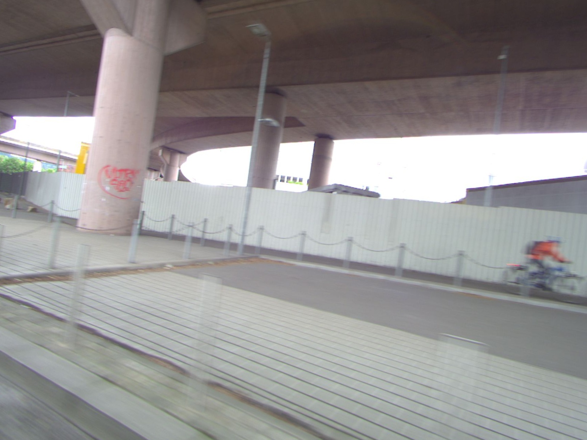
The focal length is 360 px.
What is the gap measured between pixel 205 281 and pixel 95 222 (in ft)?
24.1

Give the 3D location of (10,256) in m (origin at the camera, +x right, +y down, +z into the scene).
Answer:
(-5.54, 0.69, 7.06)

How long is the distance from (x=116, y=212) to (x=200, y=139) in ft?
107

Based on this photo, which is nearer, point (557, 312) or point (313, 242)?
point (557, 312)

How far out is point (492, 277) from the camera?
12192mm

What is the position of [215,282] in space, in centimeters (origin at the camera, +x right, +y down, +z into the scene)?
(-160, 123, 732)

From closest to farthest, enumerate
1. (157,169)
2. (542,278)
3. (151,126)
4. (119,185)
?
(542,278) < (119,185) < (151,126) < (157,169)

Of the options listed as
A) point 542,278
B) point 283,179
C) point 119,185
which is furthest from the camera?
point 283,179

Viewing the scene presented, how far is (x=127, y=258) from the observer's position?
8.28m

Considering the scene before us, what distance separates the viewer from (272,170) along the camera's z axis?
954 inches

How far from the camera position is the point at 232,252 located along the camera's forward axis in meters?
12.1

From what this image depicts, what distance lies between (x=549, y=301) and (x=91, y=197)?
1432cm

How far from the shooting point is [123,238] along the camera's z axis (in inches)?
500

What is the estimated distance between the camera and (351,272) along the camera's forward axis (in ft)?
33.7

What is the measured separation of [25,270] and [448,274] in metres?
12.1

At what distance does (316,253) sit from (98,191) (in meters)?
8.32

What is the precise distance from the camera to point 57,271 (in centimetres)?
620

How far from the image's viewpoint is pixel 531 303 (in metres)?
8.51

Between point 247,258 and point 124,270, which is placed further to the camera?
point 247,258

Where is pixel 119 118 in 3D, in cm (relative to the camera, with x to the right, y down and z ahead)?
(-607, -339, 1269)

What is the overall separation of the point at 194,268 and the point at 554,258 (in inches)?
361

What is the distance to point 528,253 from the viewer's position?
9.72m

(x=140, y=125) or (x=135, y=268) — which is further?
(x=140, y=125)
